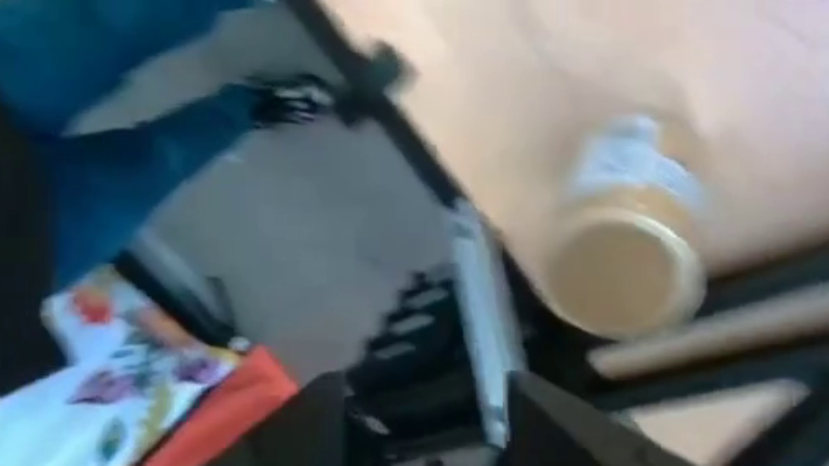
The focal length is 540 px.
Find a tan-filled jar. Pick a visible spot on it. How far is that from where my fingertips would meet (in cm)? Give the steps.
Where the fingertips would meet: at (425, 390), depth ≈ 10.9 cm
Tan-filled jar: at (622, 265), depth ≈ 19.8 cm
Ahead = object depth - fingertip depth = 19.8 - 10.9 = 8.9 cm
Right of the fingertips ≈ 8.2 cm
Down from the fingertips ≈ -3.1 cm
Distance = √(ahead² + right² + down²) = √(8.9² + 8.2² + (-3.1)²) = 12.5 cm
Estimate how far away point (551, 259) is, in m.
0.21
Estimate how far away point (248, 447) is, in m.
0.07
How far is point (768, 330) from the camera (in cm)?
29.5
